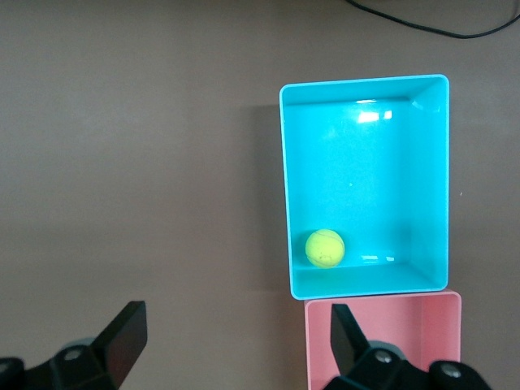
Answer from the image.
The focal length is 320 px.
The ball is approximately 65 mm in width.
The vector from the bin at column 431, row 162 to the ball at column 324, row 248 has a length of 215 mm.
Measured from the camera, the bin is 493 mm away.
